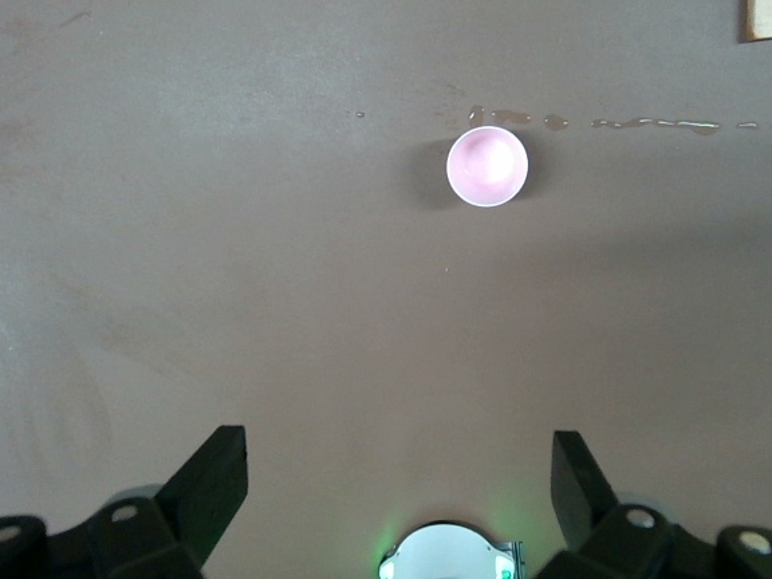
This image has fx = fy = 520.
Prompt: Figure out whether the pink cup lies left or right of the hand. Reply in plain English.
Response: Right, judging by the image.

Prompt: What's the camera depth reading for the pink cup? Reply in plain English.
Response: It's 0.565 m away.

